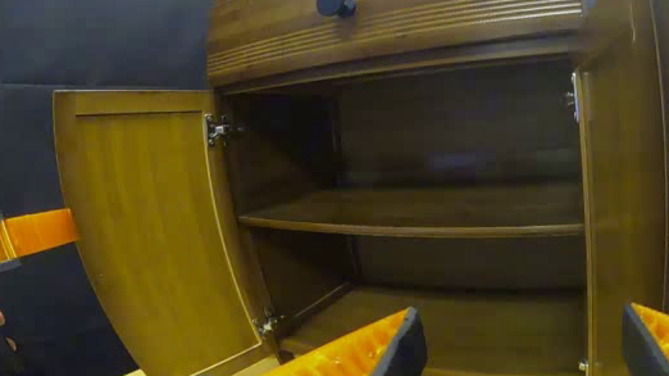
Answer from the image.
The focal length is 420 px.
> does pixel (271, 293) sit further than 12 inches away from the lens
Yes.
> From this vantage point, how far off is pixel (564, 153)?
It's roughly 26.6 inches from the lens.
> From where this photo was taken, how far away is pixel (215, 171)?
25.4 inches.
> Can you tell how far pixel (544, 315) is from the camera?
It's roughly 26.4 inches from the lens.
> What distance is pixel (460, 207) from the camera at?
21.5 inches from the camera.
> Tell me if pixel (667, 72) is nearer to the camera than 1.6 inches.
No.
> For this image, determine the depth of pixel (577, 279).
Close to 28.8 inches.
